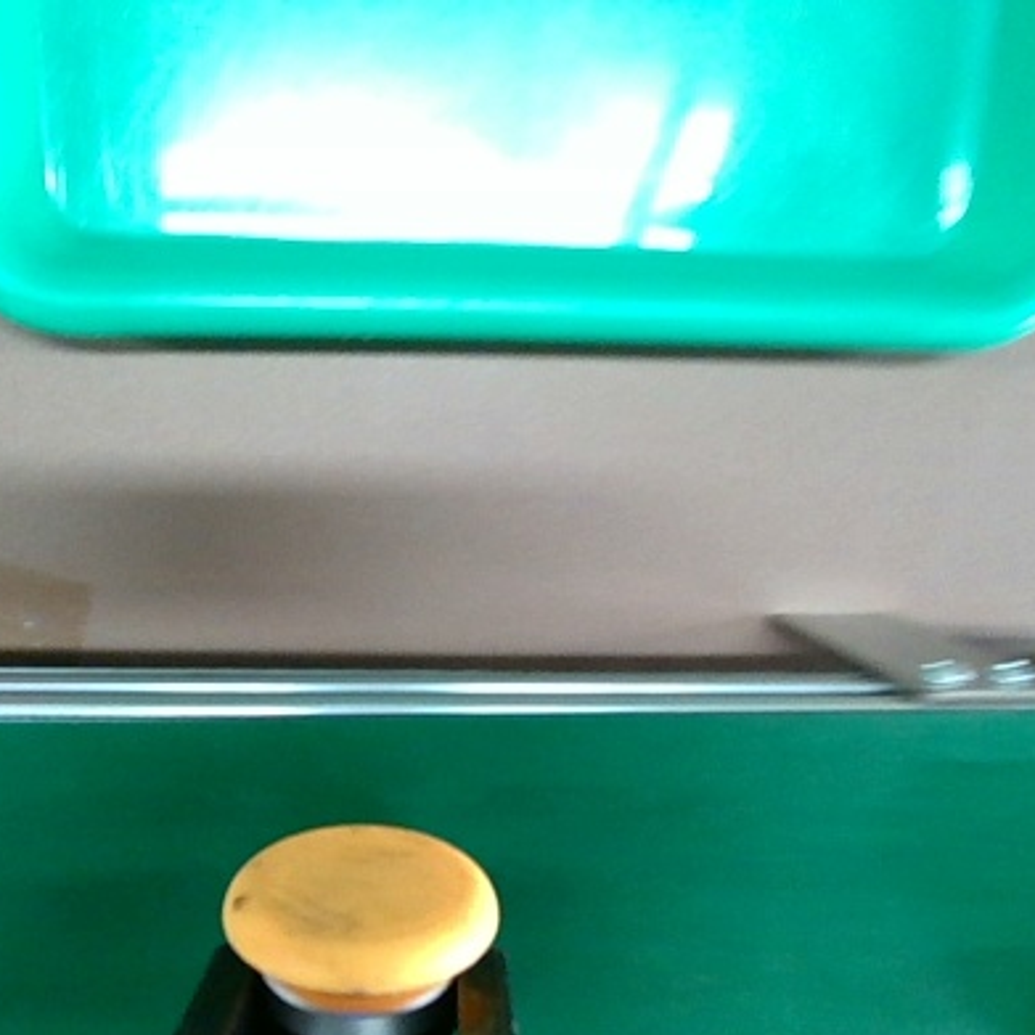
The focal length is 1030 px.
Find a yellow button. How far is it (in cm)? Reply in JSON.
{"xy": [358, 919], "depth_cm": 13.6}
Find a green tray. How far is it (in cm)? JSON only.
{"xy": [829, 173], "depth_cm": 23.6}
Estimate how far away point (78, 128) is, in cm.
22.1
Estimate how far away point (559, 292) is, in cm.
21.9
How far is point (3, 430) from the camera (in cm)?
23.6
